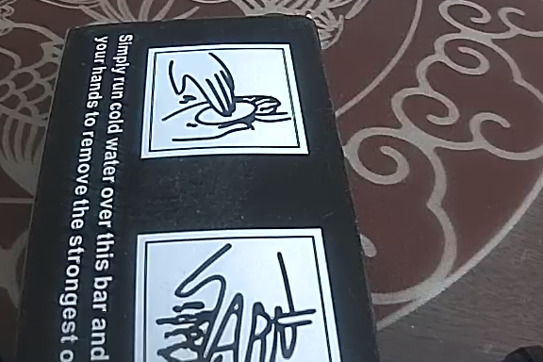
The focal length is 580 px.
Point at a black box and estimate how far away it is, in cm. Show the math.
Pixel: (201, 262)
Edges: (26, 266), (361, 255)
Apparent span = sqrt((361 - 26)**2 + (266 - 255)**2) = 335 px
Actual span ~ 5.2 cm
Distance from the camera = focal length * actual span / apparent span = 580 * 5.2 / 335 = 9.0 cm
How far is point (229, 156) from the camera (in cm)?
9.9
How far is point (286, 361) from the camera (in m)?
0.078
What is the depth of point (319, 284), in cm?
8.5
